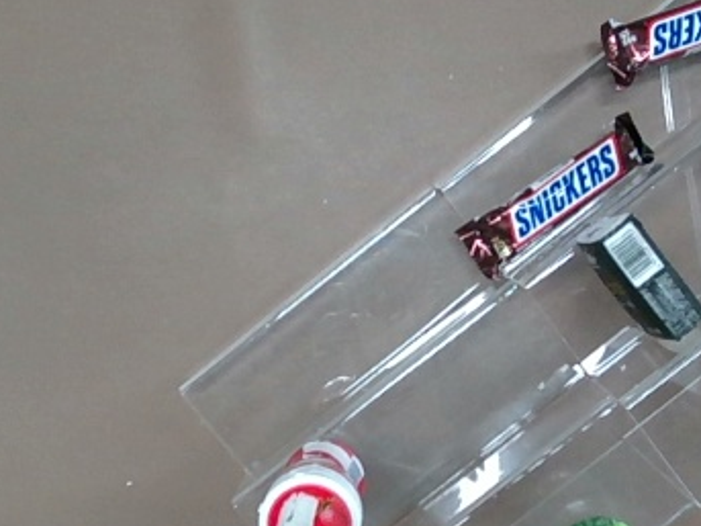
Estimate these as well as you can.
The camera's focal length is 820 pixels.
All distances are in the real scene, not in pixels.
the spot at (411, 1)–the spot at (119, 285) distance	29.0 centimeters.
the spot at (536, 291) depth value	58.5 centimeters.
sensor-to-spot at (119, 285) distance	60.1 centimeters.
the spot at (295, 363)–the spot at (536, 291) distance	18.3 centimeters.
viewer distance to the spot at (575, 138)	57.1 centimeters.
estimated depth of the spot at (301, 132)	59.2 centimeters.
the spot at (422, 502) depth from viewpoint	58.5 centimeters.
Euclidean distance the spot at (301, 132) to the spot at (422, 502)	28.3 centimeters.
